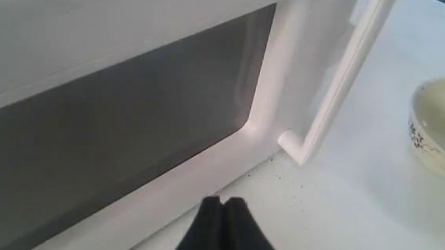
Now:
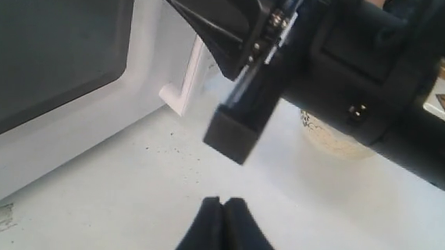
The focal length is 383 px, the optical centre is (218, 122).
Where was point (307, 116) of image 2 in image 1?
[421, 137]
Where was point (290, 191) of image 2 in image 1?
[405, 221]
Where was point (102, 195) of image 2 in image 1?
hidden
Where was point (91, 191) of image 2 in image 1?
hidden
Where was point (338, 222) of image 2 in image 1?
out of view
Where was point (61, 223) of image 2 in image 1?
out of view
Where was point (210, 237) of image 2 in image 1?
on the gripper
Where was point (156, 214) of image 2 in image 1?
out of view
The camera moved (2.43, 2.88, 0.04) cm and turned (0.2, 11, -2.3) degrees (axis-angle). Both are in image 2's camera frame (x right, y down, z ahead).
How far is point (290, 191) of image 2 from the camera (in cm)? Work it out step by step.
In image 1: (405, 221)
Lens distortion: small
Without the rotation = (405, 221) rotated by (-0.2, -11, 2.3) degrees = (317, 221)
Parallax in y = 221 − 191 = 30 px
Pixels from centre = 221 − 122 = 99 px
Depth = (focal length × move down − pixels from centre × move ahead) ÷ parallax = (383 × 2.88 − 99 × 0.04) ÷ 30 = (1103.04 − 3.96) ÷ 30 = 1099.08 ÷ 30 = 36.6 cm
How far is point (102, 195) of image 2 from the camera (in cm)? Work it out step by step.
In image 1: hidden, so can't triangulate
Depth ≈ 32.3 cm
